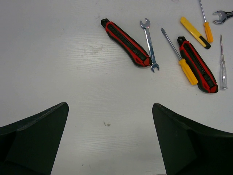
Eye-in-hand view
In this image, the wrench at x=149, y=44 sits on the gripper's right.
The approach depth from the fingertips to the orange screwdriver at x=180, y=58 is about 20.0 cm.
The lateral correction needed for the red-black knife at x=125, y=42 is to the right.
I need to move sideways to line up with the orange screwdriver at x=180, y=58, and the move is 16.4 cm to the right.
